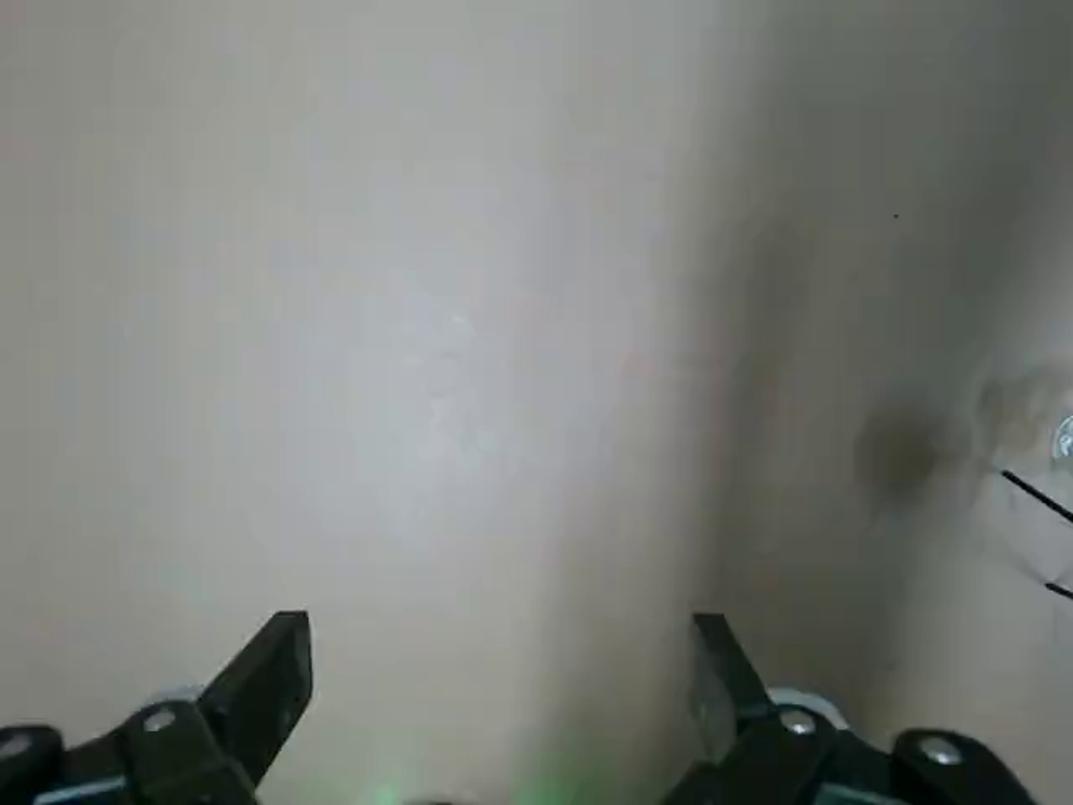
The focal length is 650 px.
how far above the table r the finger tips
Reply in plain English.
I'd estimate 39.9 centimeters.
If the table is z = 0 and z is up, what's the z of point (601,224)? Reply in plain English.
Its height is 0.0 centimeters.
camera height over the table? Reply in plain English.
It's 53.5 centimeters up.
